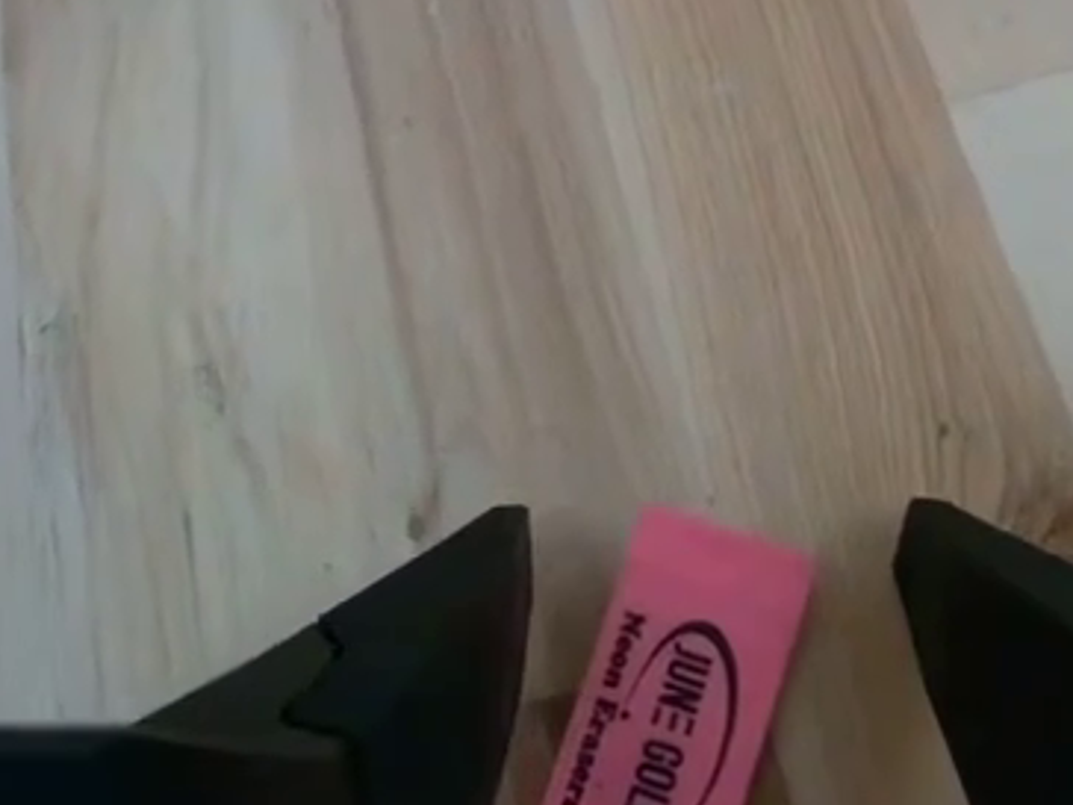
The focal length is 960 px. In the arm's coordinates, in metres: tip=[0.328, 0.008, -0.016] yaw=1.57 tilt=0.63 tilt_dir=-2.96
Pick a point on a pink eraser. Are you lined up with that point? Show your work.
Pink eraser: pixel (667, 712)
Going straight down, the gripper lands at: (725, 553)
Offset right in the picture ≈ -0.006 m
Offset up in the picture ≈ -0.017 m
Picture right, in the arm's axes = (cos(yaw), sin(yaw)) = (cos(1.57), sin(1.57)) = (0.001, 1.000)
Picture up, in the arm's axes = (-sin(yaw), cos(yaw)) = (-1.000, 0.001)
Move = offset right · picture right + offset up · picture up = -0.006 · (0.001, 1.000) + (-0.017) · (-1.000, 0.001) = (0.017, -0.006) m
New position = tip + move = (0.328, 0.008) + (0.017, -0.006) = (0.345, 0.002) m
Length of the move = √(0.017² + (-0.006)²) = 0.018 m
Lined up (within 0.02 m)? 0.018 < 0.02, so yes
